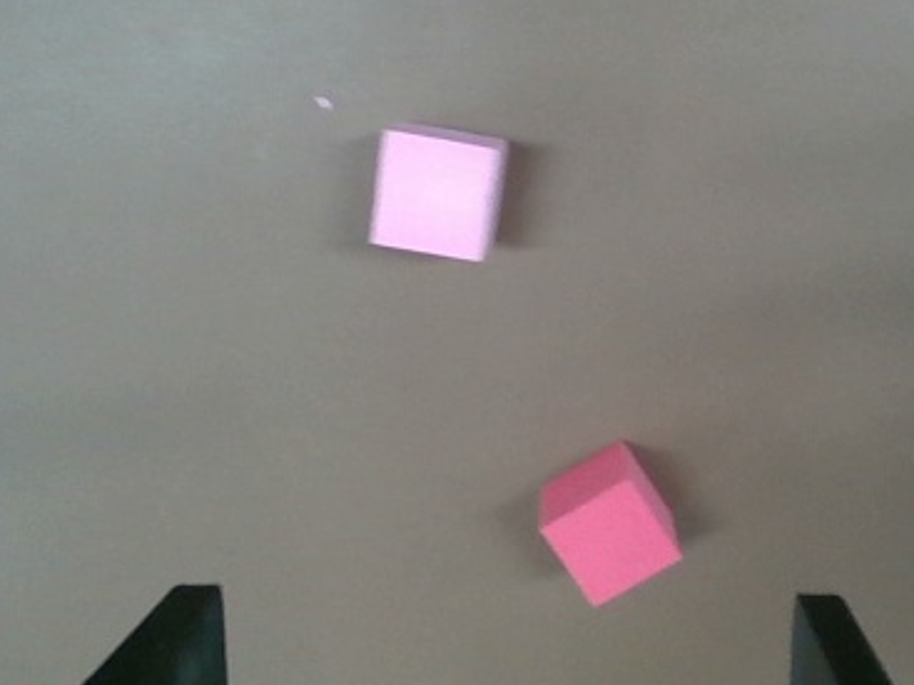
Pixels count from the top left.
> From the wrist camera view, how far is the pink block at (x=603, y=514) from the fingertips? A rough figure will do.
roughly 0.40 metres
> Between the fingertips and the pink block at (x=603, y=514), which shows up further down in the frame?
the fingertips
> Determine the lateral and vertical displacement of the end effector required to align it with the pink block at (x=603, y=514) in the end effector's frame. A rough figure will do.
right by 0.03 metres, down by 0.11 metres
